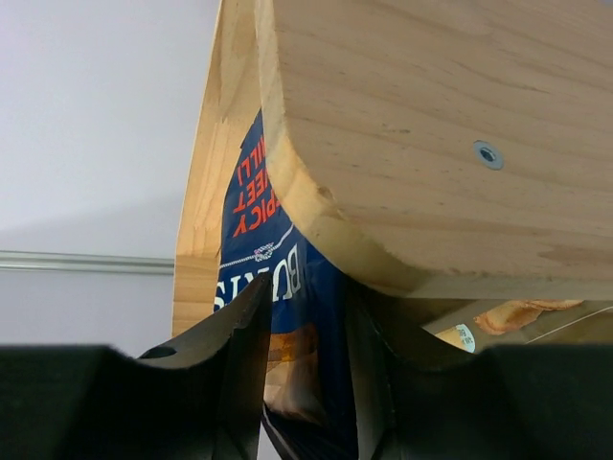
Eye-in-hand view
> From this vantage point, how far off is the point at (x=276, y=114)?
Roughly 8.5 centimetres.
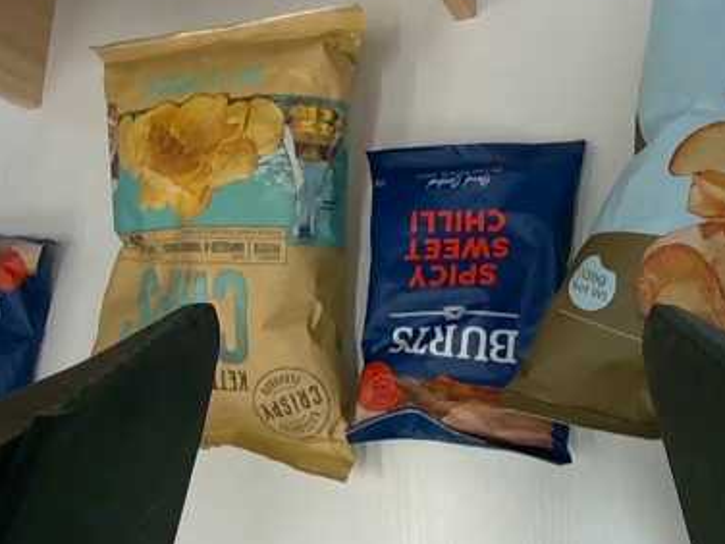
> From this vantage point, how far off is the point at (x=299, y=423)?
Roughly 44.9 centimetres.
